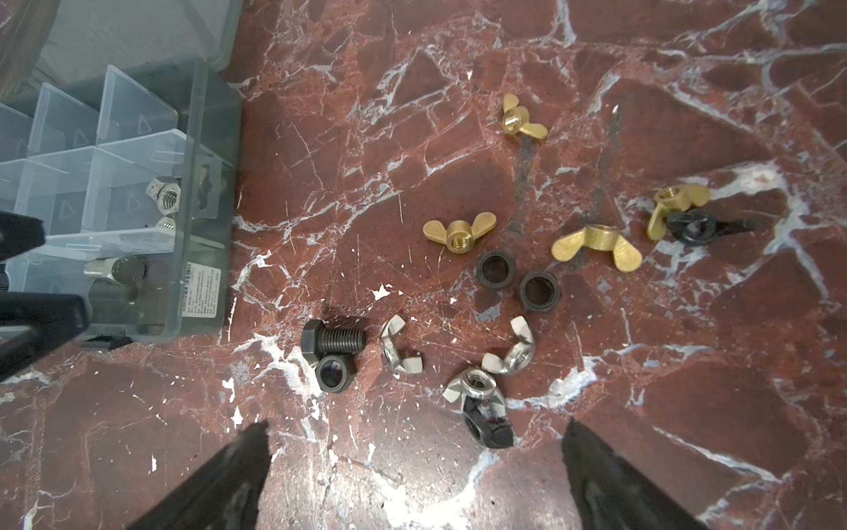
Query: Looking at the gripper, is the black nut at (485, 424) off to its left or its right?
Result: Right.
Query: Would the gripper have to move left or right to meet the black screw at (332, 341)?
Result: Left.
Query: Camera-to-black nut at (485, 424) range? No need to be exact.
Result: 7 inches.
